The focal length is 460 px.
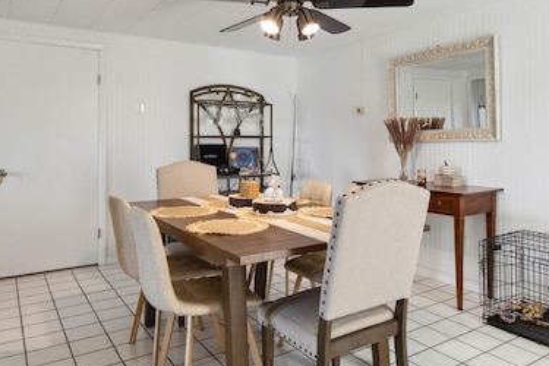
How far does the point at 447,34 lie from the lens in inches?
137

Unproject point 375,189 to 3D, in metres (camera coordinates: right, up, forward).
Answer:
(0.37, -0.02, 1.63)

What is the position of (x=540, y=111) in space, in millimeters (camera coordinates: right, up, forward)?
(1778, 475, 2932)

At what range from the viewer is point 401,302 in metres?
1.88

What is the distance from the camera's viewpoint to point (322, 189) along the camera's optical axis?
10.0 feet

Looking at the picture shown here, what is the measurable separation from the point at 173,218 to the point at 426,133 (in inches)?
88.9

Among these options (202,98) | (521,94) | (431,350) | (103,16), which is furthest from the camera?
(202,98)

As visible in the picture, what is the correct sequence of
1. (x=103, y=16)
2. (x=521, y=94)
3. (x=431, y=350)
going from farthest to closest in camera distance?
(x=103, y=16) → (x=521, y=94) → (x=431, y=350)

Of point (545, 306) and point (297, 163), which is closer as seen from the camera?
point (545, 306)

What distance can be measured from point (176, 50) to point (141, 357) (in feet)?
10.2

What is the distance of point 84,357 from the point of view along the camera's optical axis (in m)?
2.53

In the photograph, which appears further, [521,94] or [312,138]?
[312,138]

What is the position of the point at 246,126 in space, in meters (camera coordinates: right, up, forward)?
(-0.29, 0.63, 5.03)

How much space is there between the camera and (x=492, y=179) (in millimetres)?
3266

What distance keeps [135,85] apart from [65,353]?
8.65 ft

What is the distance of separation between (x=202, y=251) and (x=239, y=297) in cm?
25

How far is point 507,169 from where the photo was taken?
3.16 m

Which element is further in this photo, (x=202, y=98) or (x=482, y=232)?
(x=202, y=98)

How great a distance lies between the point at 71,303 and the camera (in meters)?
3.37

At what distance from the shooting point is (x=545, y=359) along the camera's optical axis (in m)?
2.36

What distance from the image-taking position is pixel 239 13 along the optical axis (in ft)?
11.6

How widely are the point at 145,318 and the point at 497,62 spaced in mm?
2937

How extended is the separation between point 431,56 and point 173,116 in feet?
8.31
